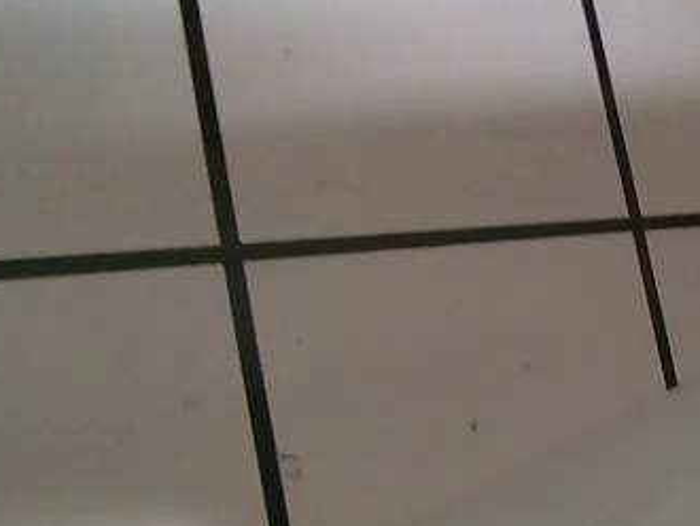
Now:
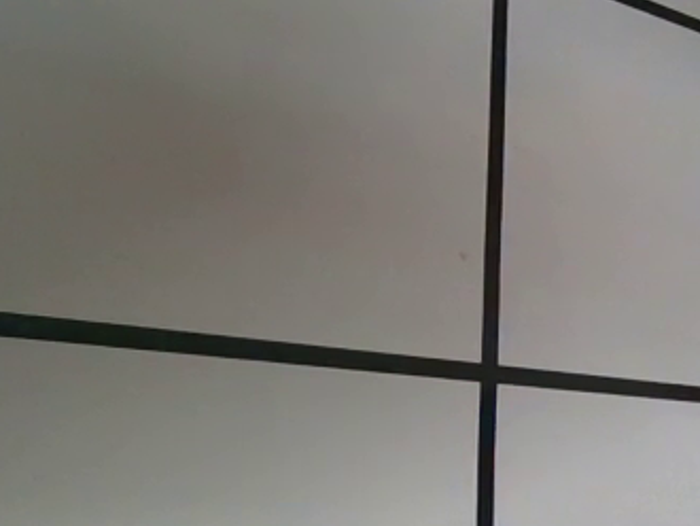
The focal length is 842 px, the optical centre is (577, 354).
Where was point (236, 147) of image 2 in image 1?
out of view
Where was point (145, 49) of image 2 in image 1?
out of view
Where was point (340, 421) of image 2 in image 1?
out of view
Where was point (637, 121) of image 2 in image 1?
out of view
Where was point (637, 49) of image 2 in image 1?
out of view
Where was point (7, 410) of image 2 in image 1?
out of view
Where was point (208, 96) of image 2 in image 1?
out of view
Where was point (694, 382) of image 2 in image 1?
out of view
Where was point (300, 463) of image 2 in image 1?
out of view
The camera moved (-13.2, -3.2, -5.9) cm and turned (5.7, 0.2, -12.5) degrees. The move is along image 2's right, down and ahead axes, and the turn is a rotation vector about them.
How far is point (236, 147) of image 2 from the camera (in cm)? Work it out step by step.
Match in image 1: out of view, so can't triangulate
Depth ~ 15.7 cm
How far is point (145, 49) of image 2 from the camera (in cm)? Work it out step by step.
Match in image 1: out of view, so can't triangulate
Depth ~ 15.1 cm
